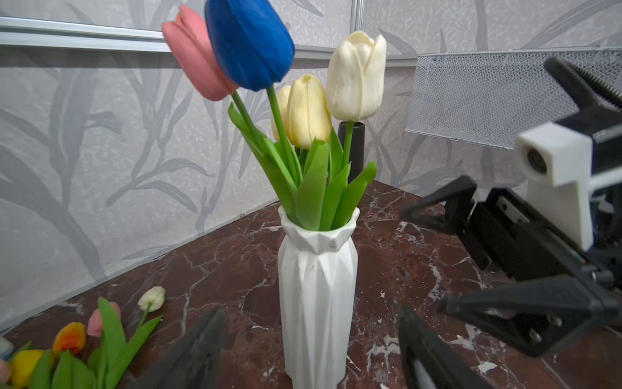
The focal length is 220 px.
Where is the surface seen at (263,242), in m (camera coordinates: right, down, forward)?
(-0.110, 0.109, 0.521)

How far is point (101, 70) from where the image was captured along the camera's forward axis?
0.368 meters

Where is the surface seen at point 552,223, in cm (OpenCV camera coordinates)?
(19.6, 2.3, 17.5)

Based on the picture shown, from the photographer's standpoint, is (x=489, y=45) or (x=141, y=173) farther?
(x=489, y=45)

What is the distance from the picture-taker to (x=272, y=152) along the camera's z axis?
0.480ft

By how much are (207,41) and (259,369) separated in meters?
0.357

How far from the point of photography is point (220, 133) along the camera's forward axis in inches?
21.41

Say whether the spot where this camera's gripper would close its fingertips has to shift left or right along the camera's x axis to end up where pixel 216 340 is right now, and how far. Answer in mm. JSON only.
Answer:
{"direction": "left", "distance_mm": 37}

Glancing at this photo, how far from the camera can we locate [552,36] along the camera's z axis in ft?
1.513

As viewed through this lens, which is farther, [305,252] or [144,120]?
[144,120]

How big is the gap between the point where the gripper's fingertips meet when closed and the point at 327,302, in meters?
0.105

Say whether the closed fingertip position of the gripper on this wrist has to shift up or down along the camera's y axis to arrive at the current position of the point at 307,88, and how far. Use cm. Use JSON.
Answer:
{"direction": "up", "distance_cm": 11.1}

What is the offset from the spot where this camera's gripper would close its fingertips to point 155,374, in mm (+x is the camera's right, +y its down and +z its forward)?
(-43, -3, -33)

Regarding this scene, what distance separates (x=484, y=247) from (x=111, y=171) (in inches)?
23.64

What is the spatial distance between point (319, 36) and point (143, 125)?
1.738 feet

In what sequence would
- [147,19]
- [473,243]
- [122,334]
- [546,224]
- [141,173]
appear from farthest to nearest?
1. [141,173]
2. [147,19]
3. [122,334]
4. [473,243]
5. [546,224]

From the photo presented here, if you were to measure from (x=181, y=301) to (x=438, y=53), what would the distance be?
2.603ft

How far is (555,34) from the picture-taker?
1.503ft

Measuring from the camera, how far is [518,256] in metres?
0.187

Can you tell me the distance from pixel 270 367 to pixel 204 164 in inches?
16.91

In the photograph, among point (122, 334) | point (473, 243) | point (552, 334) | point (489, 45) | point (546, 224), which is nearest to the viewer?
point (552, 334)

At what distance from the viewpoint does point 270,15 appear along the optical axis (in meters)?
0.092

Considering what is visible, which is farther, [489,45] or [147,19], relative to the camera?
[489,45]

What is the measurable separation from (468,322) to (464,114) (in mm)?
592

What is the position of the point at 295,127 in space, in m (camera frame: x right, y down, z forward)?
(-0.009, -0.039, 0.139)

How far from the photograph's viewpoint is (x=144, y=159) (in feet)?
1.475

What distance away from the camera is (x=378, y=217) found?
0.611m
